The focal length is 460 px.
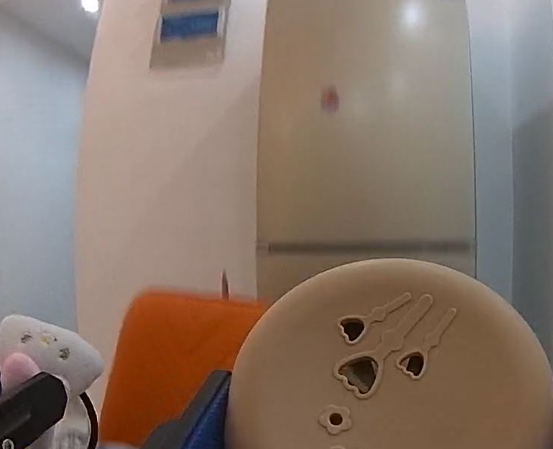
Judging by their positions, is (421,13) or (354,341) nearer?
(354,341)

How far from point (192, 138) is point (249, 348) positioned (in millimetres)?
1647

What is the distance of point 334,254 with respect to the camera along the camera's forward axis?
1.059 meters

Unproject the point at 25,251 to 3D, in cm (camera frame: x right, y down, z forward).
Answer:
(-177.8, 15.8, 288.5)

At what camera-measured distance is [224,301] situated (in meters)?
0.602

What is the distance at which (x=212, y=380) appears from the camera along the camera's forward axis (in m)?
0.112

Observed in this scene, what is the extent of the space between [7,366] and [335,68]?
1050mm

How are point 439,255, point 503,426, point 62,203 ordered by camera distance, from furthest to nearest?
point 62,203 > point 439,255 > point 503,426

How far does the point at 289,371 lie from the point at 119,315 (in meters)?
1.779

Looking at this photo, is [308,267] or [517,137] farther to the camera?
[517,137]

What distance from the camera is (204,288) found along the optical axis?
165.7 centimetres

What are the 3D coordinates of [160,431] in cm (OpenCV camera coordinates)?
(-2.8, 4.4, 9.3)

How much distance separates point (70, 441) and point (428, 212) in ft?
2.832

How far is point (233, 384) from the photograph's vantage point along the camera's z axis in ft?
0.356

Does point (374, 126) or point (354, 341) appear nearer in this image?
point (354, 341)

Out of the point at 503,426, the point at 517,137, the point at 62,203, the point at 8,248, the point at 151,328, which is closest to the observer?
the point at 503,426

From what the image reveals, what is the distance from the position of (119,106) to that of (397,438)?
188.8 centimetres

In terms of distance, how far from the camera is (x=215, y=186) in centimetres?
166.2

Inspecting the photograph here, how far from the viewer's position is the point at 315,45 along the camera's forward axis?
1091 millimetres

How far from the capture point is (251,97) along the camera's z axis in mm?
1649

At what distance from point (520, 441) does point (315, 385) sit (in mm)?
48

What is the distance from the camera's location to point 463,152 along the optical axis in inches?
39.65

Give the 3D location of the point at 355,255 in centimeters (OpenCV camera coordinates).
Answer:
(18.2, 7.2, 104.8)
